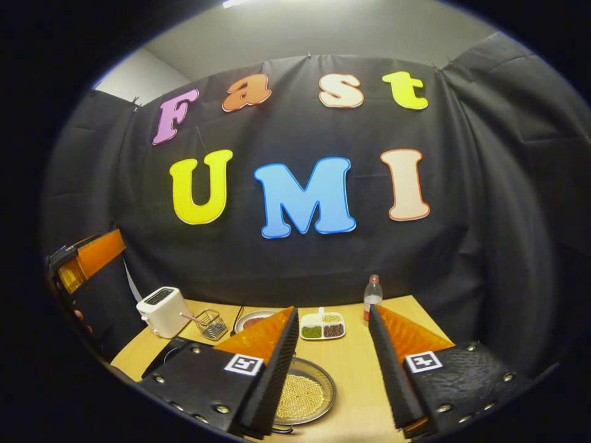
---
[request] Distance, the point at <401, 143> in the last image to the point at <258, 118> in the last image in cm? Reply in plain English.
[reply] Roughly 59.5 cm in a straight line.
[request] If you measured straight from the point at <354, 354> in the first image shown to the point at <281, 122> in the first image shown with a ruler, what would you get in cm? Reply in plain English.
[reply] They're about 97.1 cm apart.
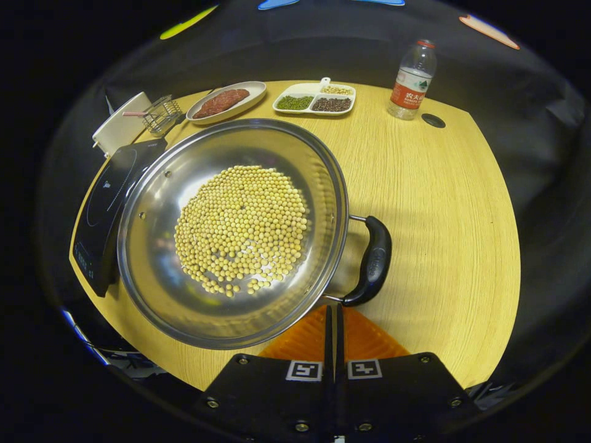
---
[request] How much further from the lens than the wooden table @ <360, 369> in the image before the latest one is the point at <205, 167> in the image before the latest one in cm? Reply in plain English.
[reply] The point at <205, 167> in the image before the latest one sits 39.5 cm further back.
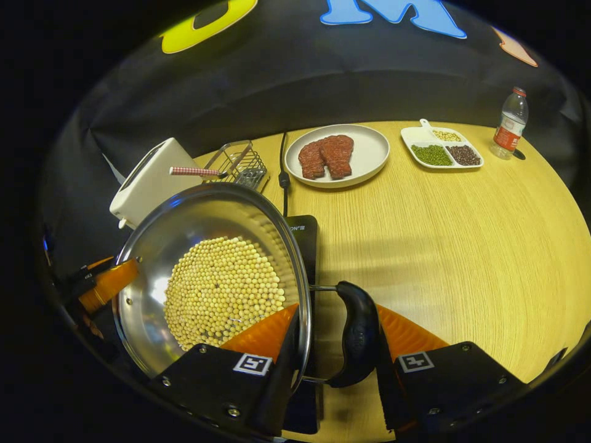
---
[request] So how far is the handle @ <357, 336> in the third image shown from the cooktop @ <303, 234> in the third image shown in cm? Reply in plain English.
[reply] Just about 16.7 cm.
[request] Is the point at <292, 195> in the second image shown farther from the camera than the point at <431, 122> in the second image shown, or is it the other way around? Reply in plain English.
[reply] I think the point at <431, 122> in the second image shown.
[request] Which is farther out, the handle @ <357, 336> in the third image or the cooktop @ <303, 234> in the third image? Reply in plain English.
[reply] The cooktop is further.
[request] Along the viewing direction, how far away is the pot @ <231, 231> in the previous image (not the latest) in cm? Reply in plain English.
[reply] Depth: 22.0 cm.
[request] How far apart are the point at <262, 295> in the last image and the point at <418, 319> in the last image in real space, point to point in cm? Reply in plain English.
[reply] Somewhere around 18.5 cm.
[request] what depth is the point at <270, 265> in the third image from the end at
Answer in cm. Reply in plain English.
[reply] Roughly 77.2 cm.
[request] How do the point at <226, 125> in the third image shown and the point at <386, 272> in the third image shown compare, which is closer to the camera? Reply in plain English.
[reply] I'd say the point at <386, 272> in the third image shown.
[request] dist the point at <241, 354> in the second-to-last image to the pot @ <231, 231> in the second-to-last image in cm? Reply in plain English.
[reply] Just about 16.8 cm.
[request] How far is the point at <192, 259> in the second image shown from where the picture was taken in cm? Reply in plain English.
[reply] The camera is 21.1 cm from the point at <192, 259> in the second image shown.
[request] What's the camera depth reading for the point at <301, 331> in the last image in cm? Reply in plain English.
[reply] 9.9 cm.
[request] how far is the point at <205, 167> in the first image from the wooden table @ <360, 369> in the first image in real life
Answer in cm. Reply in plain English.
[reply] My estimate is 99.0 cm.
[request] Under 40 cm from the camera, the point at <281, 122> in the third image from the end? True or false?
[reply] False
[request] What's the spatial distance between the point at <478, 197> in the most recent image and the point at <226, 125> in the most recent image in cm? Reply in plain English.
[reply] Estimated: 62.3 cm.
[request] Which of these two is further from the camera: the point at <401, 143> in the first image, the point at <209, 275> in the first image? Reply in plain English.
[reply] Looks like the point at <209, 275> in the first image.
